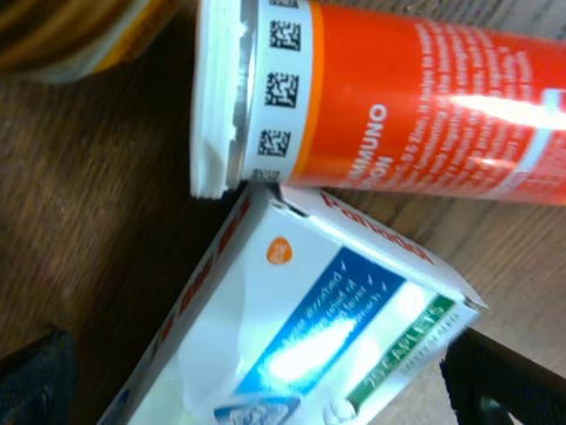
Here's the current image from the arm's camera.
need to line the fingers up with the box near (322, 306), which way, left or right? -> right
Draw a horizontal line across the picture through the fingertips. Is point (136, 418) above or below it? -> below
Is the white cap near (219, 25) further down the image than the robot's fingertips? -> no
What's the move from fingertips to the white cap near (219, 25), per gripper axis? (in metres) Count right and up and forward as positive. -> -0.005, +0.072, -0.013
